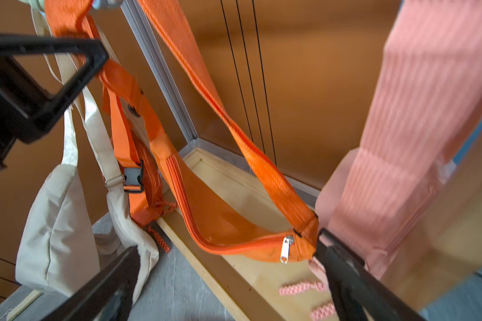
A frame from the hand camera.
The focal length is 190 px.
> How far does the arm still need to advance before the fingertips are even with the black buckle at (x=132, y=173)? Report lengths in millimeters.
260mm
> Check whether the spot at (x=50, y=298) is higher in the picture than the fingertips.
No
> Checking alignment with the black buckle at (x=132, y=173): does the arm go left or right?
Left
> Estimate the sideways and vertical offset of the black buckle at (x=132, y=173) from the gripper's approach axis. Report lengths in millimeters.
207mm to the left, 126mm down
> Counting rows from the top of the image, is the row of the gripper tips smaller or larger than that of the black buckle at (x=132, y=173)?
Larger
